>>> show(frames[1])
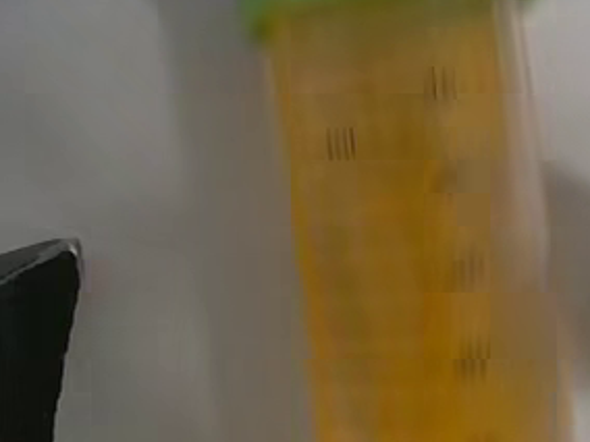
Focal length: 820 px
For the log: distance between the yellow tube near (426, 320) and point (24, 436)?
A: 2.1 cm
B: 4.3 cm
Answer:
B
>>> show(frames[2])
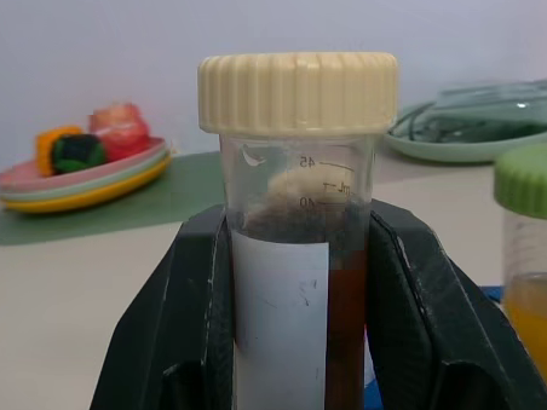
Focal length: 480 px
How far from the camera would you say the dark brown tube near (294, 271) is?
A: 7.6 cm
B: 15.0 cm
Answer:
A
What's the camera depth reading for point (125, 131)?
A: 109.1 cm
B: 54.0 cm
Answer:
B
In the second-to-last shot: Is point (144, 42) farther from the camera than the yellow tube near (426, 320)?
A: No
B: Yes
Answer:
B
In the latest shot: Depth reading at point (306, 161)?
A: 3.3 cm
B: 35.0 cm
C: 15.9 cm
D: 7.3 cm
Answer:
D
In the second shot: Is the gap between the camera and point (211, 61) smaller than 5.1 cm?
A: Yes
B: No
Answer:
B
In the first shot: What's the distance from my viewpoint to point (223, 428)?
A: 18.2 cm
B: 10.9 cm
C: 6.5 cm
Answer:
B
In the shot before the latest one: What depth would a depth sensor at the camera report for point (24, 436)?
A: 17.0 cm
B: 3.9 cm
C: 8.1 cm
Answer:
C
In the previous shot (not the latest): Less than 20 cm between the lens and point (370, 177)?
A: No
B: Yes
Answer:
B
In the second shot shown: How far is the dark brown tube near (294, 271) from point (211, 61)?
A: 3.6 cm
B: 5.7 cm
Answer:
A
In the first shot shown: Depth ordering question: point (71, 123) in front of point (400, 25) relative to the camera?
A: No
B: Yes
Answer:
A
